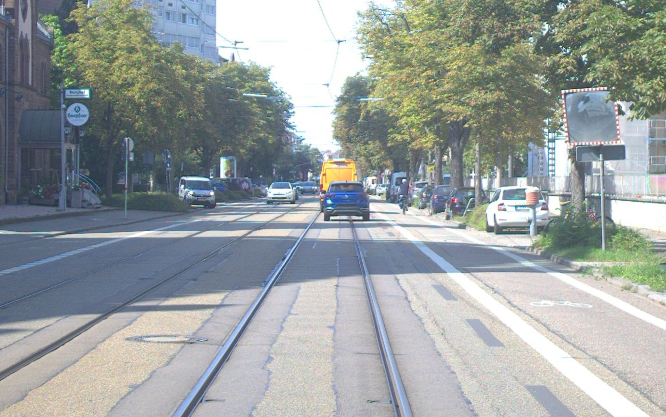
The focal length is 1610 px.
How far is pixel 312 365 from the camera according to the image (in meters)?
13.8

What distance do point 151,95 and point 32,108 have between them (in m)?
9.94

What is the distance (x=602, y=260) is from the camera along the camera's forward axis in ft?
104

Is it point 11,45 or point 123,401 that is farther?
point 11,45

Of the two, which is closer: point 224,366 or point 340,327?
point 224,366

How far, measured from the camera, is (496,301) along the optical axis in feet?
70.4

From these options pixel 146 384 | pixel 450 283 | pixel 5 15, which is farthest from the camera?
pixel 5 15

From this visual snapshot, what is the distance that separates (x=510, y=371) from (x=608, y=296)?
9.67 metres

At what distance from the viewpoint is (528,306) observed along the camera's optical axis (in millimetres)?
20672

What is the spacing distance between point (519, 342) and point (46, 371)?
16.8 feet

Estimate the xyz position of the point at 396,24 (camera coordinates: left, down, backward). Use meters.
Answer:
(-2.86, -8.19, -72.25)

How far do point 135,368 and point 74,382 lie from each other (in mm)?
1086

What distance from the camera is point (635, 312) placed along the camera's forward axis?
20329 millimetres

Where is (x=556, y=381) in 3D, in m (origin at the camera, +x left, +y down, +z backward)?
(-1.78, 1.36, -12.80)

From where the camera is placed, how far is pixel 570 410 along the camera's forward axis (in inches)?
438

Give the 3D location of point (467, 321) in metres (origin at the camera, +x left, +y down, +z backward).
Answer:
(-1.52, 1.27, -18.18)

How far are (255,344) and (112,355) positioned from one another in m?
1.72

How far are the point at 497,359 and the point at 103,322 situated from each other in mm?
5133

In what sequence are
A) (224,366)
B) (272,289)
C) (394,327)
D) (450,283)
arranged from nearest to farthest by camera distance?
(224,366) < (394,327) < (272,289) < (450,283)

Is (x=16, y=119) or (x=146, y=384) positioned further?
(x=16, y=119)

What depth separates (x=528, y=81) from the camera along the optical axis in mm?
54386

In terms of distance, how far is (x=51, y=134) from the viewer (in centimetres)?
7164

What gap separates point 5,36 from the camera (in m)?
67.4
